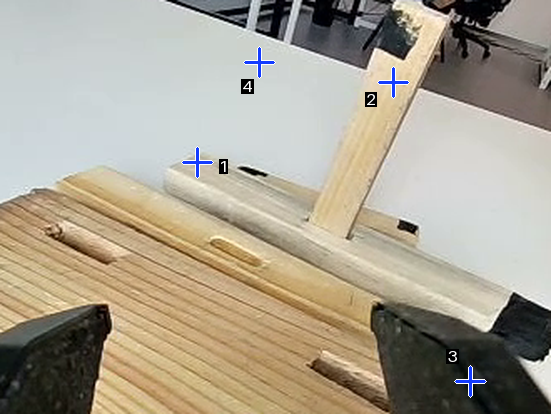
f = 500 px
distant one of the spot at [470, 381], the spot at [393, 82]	The spot at [393, 82]
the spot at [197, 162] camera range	31 centimetres
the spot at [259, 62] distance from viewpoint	61 centimetres
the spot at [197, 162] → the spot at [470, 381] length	26 centimetres
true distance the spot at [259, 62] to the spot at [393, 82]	39 centimetres
